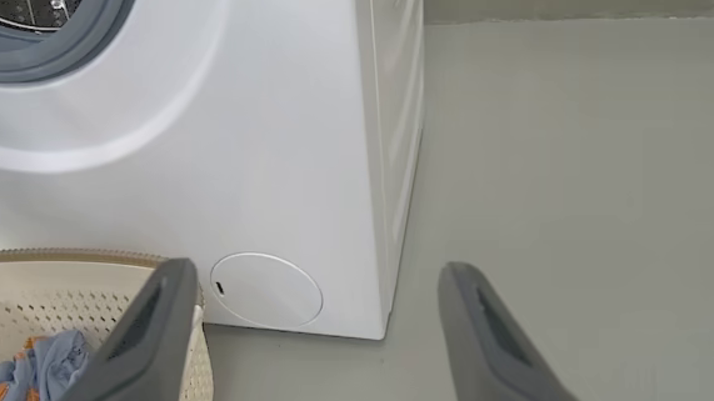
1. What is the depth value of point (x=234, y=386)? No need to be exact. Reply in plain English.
It's about 57 cm away.
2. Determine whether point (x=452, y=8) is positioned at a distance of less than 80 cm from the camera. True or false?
False
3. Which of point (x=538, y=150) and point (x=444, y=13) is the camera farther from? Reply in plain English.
That's point (x=444, y=13).
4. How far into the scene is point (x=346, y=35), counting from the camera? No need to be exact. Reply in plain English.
Maybe 37 cm.
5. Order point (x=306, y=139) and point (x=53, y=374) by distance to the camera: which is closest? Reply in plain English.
Point (x=306, y=139).
